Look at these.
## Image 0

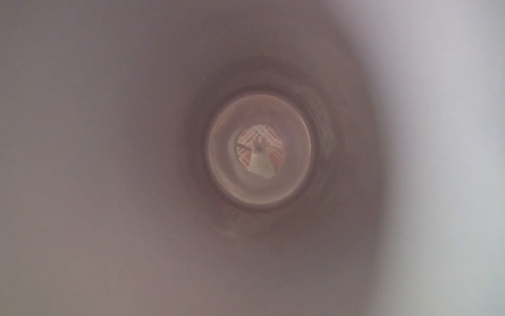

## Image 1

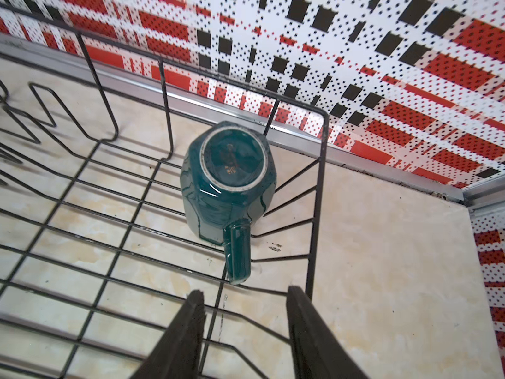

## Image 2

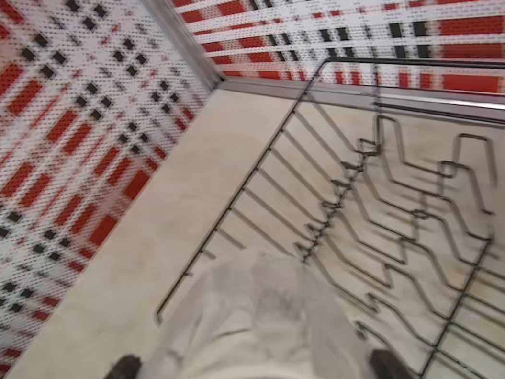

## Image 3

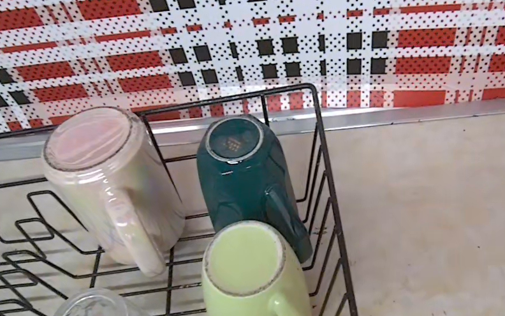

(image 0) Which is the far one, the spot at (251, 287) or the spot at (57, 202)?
The spot at (251, 287)

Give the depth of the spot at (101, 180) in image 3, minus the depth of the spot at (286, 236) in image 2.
-0.068 meters

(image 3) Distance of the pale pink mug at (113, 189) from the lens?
0.357 meters

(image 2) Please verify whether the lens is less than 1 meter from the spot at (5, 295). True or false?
True

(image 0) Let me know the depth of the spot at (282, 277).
0.064 meters

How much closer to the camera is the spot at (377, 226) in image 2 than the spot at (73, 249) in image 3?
0.123 meters

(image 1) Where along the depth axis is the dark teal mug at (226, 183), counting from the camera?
0.135 meters

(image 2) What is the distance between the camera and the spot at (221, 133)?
0.620 meters

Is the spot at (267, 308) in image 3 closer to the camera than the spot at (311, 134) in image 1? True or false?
True

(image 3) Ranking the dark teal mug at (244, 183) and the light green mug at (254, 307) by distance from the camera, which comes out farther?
The dark teal mug

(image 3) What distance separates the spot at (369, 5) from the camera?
0.498 meters

